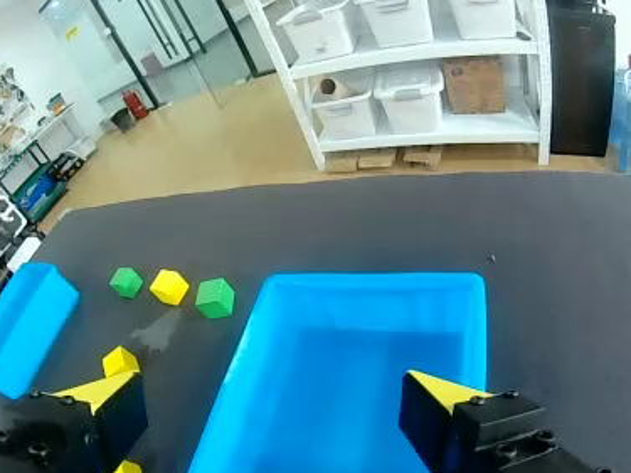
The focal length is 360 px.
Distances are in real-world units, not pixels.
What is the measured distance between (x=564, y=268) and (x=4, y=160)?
525.5 cm

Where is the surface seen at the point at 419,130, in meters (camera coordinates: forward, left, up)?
(1.467, -0.460, 0.464)

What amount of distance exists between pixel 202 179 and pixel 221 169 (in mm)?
141

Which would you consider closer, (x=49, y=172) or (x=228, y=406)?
(x=228, y=406)

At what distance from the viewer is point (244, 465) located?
0.753 ft

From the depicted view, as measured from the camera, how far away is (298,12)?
4.680 feet

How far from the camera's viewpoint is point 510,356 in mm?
242

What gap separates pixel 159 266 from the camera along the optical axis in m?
0.48

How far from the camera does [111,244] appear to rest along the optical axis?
1.899 ft

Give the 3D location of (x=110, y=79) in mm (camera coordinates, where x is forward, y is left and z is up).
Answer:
(3813, 2655, 2125)

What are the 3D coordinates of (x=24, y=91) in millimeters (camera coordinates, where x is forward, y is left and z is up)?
(3222, 3757, 1998)

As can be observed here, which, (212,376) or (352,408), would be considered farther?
(212,376)

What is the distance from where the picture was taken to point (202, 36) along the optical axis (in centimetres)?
317.4

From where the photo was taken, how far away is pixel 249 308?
0.37 meters

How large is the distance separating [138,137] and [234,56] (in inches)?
56.46

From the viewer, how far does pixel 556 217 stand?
12.24 inches

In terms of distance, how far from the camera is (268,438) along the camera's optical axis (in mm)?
253

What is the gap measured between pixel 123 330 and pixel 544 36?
150.3cm

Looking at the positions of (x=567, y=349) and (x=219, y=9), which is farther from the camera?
(x=219, y=9)

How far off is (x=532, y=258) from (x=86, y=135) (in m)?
5.29

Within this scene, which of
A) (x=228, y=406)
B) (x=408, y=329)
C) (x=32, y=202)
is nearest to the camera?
(x=228, y=406)

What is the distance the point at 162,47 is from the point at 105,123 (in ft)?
5.79

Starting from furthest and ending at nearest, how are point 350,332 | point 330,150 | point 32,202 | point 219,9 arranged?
point 32,202 → point 219,9 → point 330,150 → point 350,332
